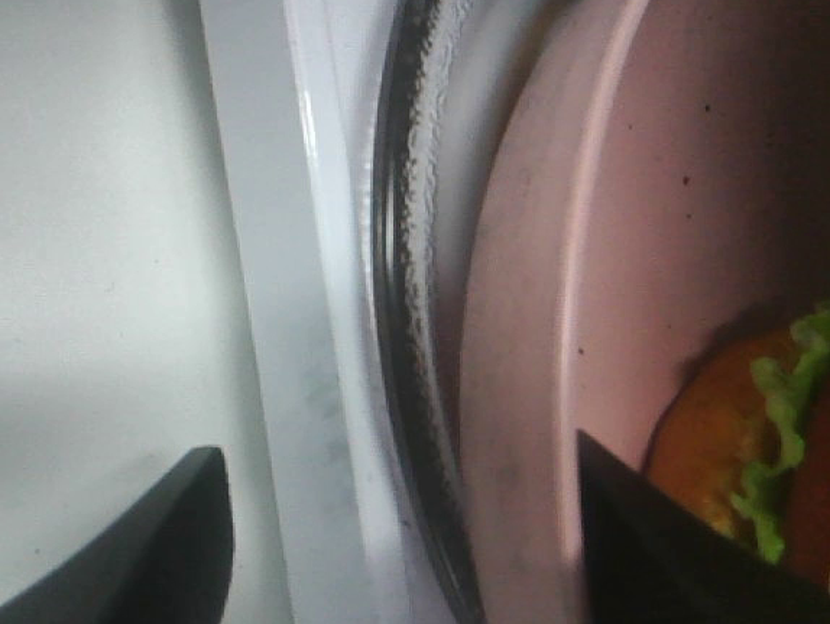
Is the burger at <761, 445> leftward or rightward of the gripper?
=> right
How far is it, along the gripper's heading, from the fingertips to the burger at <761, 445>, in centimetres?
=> about 2.9 cm
